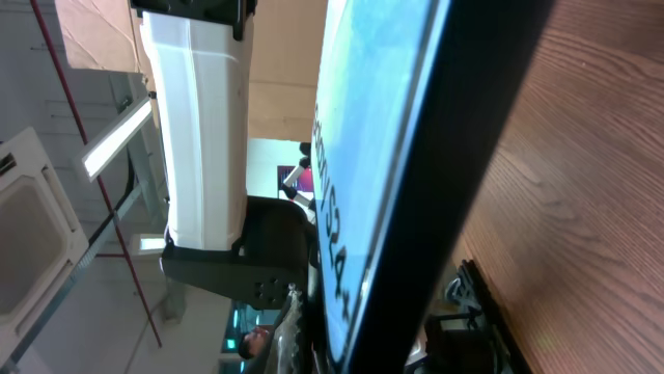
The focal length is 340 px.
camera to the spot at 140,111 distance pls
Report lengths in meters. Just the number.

3.645

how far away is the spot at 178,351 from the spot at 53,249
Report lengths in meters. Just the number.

2.927

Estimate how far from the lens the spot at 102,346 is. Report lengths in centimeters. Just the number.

392.2

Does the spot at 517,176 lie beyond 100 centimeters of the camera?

No.

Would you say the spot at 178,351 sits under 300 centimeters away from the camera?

No.

